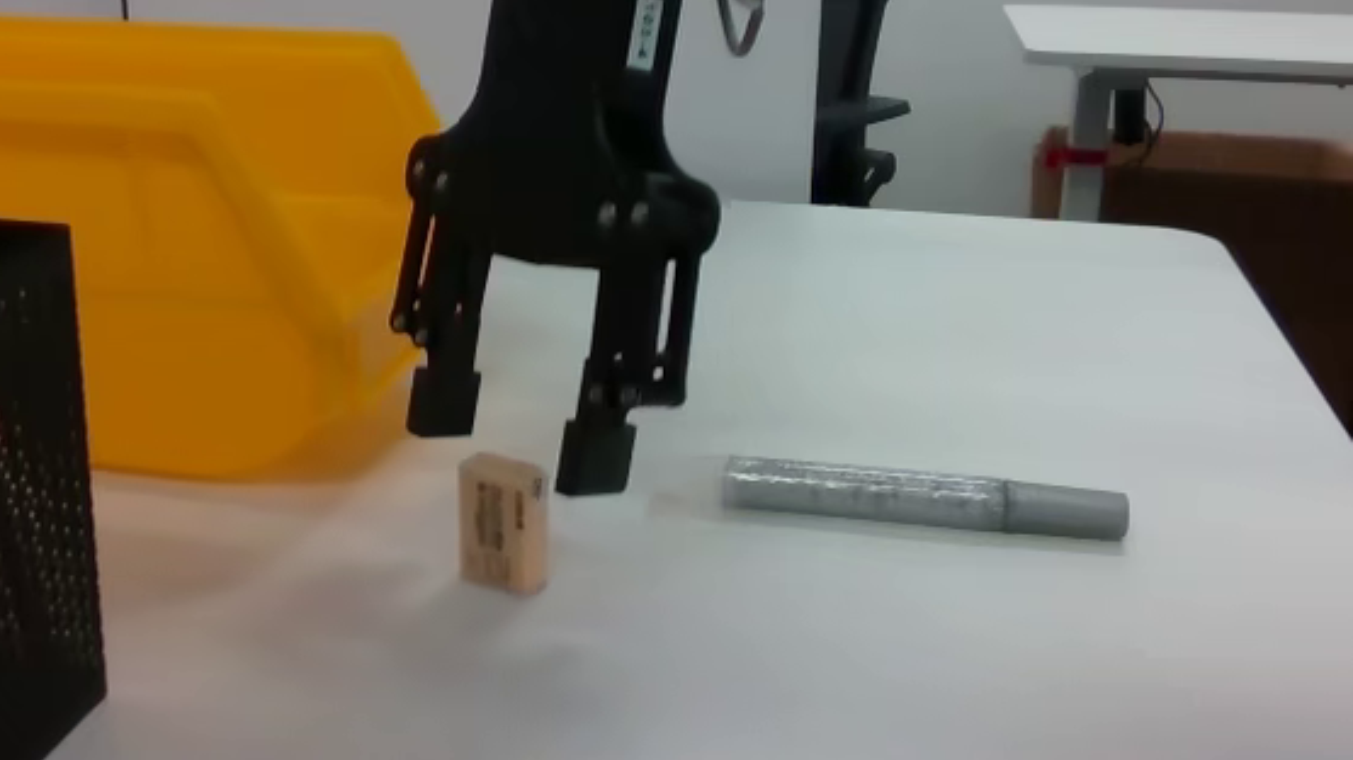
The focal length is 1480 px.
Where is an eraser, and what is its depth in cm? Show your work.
Position in the image: (506, 523)
Opposite edges: (502, 457), (502, 591)
Size in the image = 591 - 457 = 134 px
True size ≈ 3.6 cm
Depth = focal length * true size / size in the image = 1480 * 3.6 / 134 = 39.8 cm
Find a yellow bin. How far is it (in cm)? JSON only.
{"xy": [166, 234], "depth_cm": 41.7}
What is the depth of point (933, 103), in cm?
273.1
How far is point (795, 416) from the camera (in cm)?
50.1
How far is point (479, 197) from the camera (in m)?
0.332
